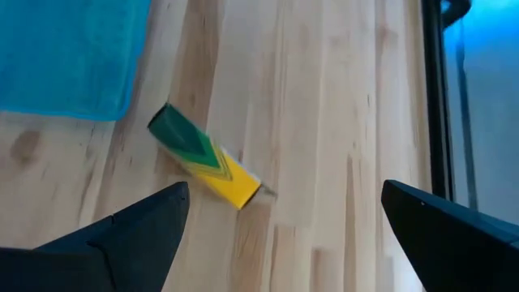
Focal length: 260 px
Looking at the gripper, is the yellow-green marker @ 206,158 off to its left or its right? left
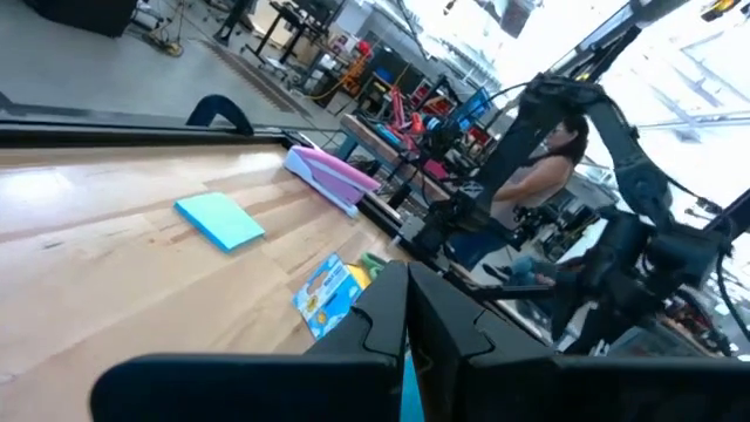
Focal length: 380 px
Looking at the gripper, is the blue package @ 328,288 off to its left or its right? left
